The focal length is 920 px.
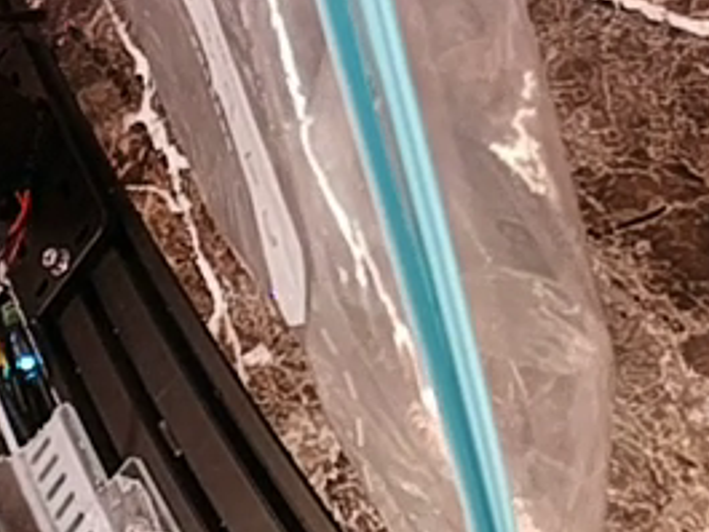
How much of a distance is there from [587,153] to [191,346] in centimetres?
17.6

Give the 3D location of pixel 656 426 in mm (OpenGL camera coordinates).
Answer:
(87, -47, -253)

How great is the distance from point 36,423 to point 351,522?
0.623ft

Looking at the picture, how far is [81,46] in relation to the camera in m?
0.494

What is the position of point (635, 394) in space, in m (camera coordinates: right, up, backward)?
(0.082, -0.039, -0.260)

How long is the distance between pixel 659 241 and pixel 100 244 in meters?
0.258

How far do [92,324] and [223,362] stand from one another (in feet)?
0.286

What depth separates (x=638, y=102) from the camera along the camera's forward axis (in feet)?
0.937

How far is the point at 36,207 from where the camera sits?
17.88 inches

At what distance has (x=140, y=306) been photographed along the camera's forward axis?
39.5 cm

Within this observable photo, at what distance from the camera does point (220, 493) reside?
1.114ft

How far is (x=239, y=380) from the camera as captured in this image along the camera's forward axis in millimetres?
350

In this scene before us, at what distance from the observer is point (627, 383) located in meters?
0.262

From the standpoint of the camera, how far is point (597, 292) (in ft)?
0.894

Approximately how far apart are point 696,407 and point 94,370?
0.264 metres

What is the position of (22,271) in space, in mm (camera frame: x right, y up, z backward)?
(-168, -4, -446)

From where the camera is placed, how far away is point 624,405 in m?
0.261
